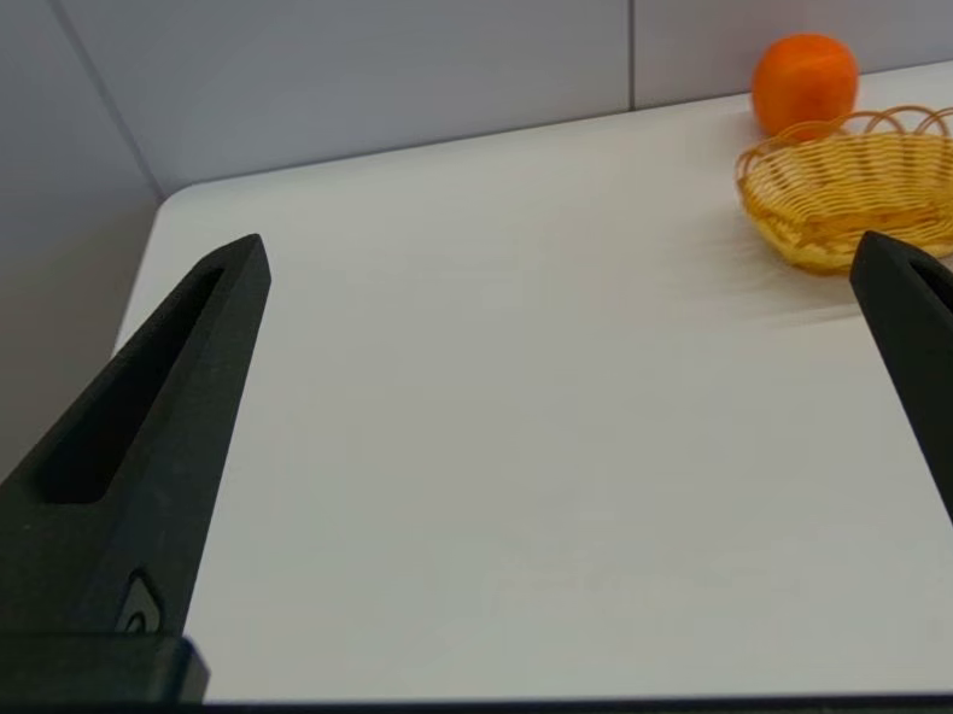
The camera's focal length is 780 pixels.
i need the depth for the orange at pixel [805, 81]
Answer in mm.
542 mm.
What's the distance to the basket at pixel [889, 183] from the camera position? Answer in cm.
51.6 cm.
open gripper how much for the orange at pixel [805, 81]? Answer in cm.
7.3 cm.
